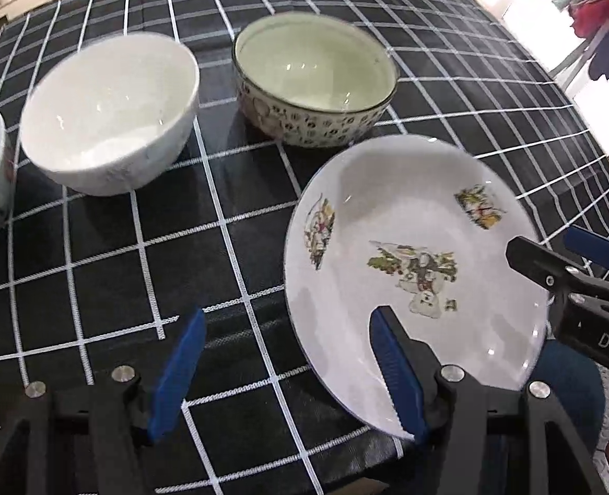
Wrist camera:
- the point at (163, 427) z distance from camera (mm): 66
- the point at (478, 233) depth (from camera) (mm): 194
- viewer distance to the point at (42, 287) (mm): 142
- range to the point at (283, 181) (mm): 192
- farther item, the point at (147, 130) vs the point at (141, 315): point at (147, 130)
